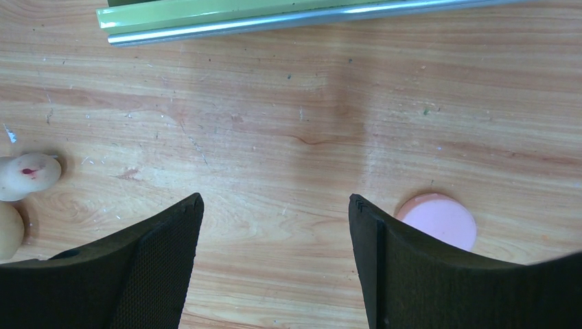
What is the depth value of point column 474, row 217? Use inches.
8.9 in.
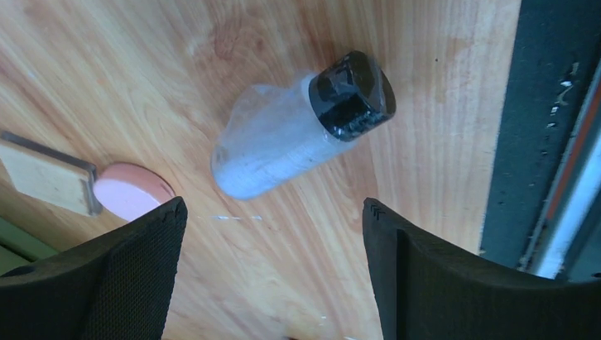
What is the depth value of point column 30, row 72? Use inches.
7.5 in.
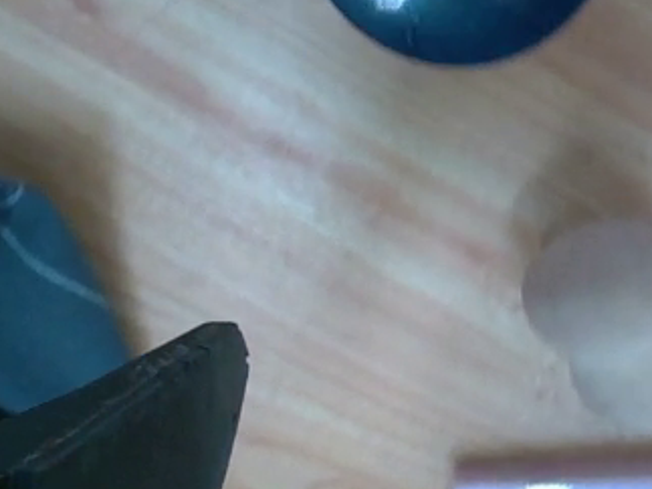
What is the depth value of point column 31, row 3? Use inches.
8.6 in.
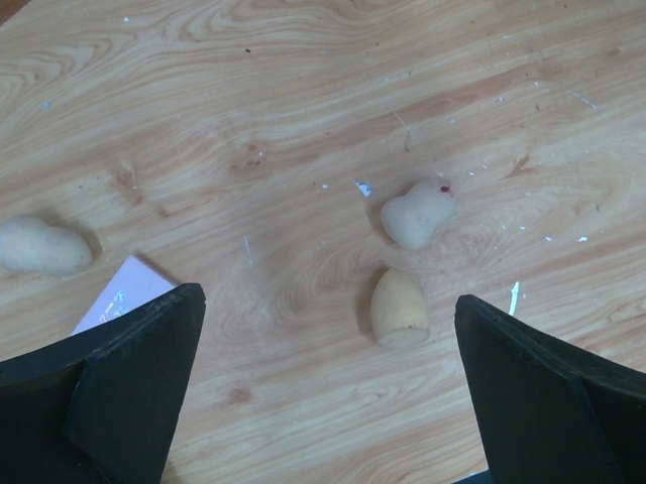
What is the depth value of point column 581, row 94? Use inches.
12.5 in.
